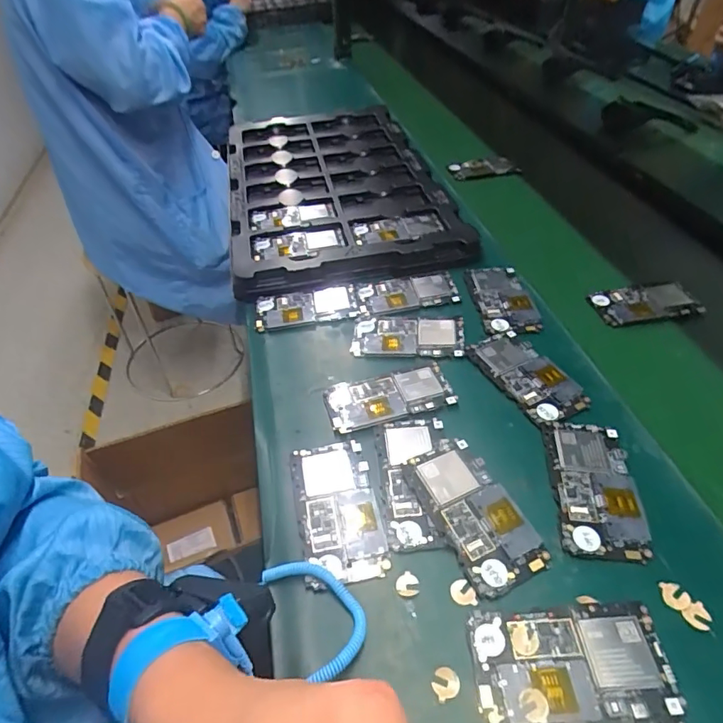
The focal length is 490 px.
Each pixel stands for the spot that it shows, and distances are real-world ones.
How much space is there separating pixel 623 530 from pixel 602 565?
37 mm

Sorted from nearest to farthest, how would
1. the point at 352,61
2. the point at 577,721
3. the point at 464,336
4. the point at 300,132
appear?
the point at 577,721
the point at 464,336
the point at 300,132
the point at 352,61

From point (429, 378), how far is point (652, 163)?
110.7 cm

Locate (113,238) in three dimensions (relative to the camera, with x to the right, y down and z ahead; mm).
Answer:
(-545, -269, 1075)

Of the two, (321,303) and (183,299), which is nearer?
(321,303)

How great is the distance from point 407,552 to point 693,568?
0.705 feet

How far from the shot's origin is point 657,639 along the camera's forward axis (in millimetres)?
331

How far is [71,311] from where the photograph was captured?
4.723 feet

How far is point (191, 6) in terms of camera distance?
1.009 metres

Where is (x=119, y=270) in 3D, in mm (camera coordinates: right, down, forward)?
(-564, -211, 1142)

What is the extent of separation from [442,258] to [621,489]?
1.222 feet

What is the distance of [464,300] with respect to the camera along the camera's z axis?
2.018 feet

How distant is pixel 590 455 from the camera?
440mm

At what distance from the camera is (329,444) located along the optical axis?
1.494ft

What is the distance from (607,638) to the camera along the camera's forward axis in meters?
0.333

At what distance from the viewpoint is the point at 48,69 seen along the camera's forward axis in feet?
2.886

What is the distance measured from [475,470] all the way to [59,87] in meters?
1.003

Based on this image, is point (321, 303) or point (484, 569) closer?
point (484, 569)

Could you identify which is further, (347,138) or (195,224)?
(195,224)

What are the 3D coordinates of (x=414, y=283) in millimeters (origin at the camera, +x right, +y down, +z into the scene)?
(69, -101, 635)

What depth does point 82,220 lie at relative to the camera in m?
1.062

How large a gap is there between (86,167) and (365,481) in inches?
36.02

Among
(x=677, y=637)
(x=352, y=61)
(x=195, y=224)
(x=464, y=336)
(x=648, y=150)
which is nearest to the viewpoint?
(x=677, y=637)
